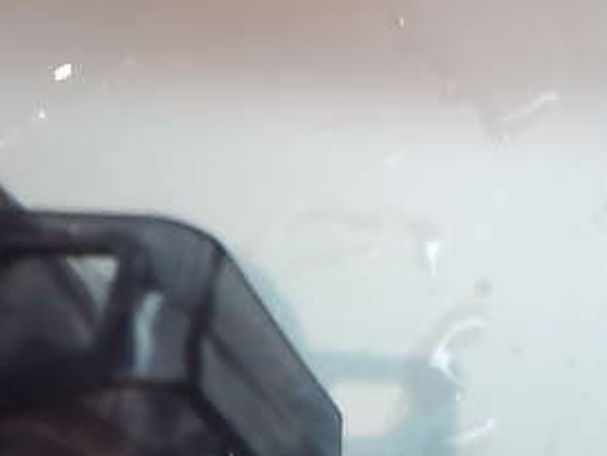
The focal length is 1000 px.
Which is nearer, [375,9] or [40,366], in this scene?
[40,366]

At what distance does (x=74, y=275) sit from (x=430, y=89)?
0.12m

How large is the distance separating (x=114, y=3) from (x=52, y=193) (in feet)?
0.20

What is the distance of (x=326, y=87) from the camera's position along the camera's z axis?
8.99 inches

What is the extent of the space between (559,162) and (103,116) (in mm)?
115

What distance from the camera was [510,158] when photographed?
0.651 feet

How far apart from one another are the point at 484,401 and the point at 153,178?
0.10 m

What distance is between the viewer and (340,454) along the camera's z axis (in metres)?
0.17

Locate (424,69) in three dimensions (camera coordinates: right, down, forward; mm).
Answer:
(26, -35, 220)

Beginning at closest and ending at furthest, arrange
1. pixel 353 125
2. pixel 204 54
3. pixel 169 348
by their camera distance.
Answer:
1. pixel 169 348
2. pixel 353 125
3. pixel 204 54

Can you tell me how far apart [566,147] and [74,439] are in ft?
0.36

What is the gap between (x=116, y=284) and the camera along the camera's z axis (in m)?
0.11

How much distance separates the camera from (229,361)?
0.11 m

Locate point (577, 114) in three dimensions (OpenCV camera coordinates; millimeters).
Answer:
(55, -23, 197)

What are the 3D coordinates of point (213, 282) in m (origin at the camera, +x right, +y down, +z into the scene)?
(-0.009, 0.006, 0.110)

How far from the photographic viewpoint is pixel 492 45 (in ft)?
0.71

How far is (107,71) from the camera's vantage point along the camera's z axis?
26.0 centimetres

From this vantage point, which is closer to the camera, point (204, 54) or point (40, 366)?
point (40, 366)

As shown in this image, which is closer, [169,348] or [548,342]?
[169,348]

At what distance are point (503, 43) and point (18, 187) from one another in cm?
11.9

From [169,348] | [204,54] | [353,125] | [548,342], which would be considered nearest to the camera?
[169,348]

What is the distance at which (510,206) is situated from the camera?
0.19 metres

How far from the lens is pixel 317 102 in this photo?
227 millimetres
